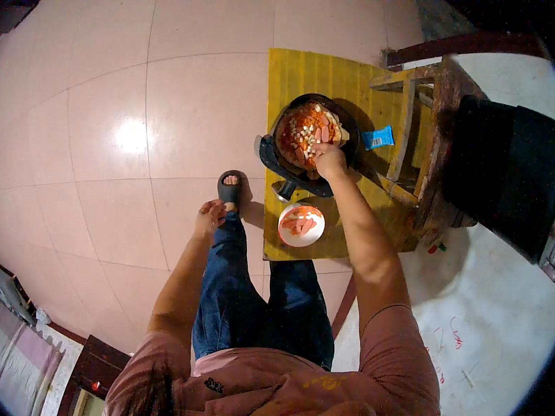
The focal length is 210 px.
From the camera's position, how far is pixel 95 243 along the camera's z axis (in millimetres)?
973

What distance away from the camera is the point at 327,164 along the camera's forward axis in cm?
41.2

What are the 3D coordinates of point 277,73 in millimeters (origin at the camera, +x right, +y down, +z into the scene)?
(8, -340, 466)

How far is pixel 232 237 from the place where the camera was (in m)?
0.745

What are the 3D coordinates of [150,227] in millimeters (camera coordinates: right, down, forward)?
(-682, 107, 1000)

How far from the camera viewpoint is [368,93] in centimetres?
51.2

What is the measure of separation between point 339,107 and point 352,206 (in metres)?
0.291

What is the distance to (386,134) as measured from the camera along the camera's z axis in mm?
549

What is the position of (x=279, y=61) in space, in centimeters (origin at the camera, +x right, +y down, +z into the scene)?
(1.1, -37.2, 45.2)

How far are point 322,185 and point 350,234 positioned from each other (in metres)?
0.184

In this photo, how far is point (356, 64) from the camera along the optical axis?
0.475m

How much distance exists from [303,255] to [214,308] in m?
0.357

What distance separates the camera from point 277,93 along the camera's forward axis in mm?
488

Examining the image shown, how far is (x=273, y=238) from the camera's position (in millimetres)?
656

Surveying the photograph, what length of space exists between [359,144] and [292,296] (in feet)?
1.601

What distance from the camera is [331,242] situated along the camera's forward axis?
739 millimetres
